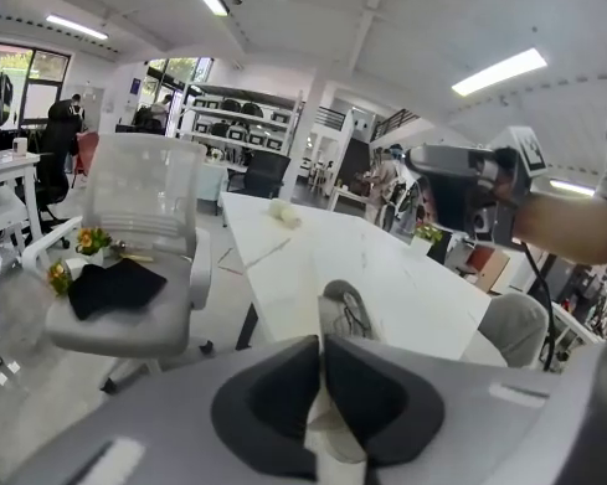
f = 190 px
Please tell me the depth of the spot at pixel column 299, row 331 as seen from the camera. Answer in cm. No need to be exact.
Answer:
approx. 18 centimeters
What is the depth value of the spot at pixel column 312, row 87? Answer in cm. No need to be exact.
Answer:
approx. 268 centimeters
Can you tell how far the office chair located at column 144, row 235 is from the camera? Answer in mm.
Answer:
approx. 603 millimeters
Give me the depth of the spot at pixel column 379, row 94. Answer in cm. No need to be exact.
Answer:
approx. 261 centimeters
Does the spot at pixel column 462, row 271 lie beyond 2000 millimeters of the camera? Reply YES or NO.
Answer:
NO
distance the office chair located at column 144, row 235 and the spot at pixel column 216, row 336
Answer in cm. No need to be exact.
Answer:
approx. 63 centimeters
